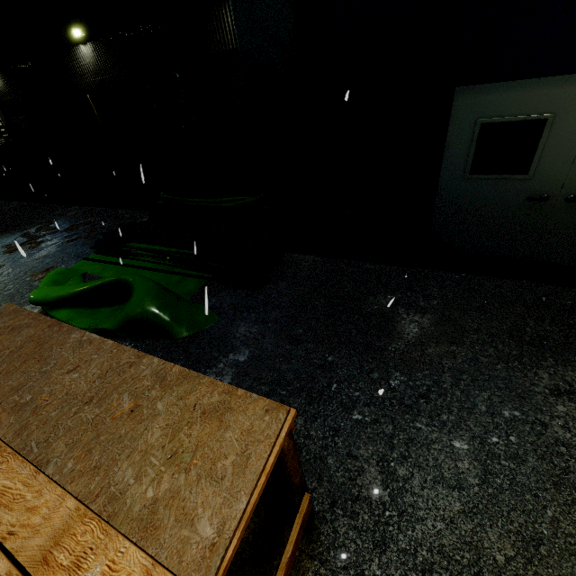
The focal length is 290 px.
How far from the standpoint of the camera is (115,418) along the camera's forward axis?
1561mm

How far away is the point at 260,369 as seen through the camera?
3.83 metres

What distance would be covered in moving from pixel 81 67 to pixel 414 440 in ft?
68.5

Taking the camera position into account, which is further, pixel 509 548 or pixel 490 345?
pixel 490 345

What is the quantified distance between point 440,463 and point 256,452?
227 cm

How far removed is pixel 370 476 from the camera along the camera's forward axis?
2691 mm

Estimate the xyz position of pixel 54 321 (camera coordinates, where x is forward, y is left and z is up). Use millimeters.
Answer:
(2336, 1894, -274)

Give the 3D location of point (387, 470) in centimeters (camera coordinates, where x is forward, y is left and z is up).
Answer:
(271, -94, -172)

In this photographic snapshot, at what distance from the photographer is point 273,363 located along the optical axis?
12.7ft

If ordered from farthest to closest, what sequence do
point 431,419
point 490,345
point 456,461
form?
point 490,345
point 431,419
point 456,461

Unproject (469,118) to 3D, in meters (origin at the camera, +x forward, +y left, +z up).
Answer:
(3.87, -2.44, 2.28)

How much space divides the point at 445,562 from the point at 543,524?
33.5 inches

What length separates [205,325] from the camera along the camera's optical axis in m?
4.59

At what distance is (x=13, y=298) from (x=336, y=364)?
704cm

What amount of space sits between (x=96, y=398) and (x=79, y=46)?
19532mm

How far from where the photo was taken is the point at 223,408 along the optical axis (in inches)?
59.7

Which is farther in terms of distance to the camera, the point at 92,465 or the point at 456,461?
the point at 456,461

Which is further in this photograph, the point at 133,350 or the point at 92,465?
the point at 133,350

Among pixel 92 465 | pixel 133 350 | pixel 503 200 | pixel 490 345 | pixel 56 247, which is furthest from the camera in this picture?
pixel 56 247

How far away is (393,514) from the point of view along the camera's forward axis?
245 centimetres

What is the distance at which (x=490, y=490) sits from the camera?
2488mm

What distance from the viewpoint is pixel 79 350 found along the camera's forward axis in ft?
6.64

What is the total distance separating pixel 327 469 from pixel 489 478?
1426 millimetres
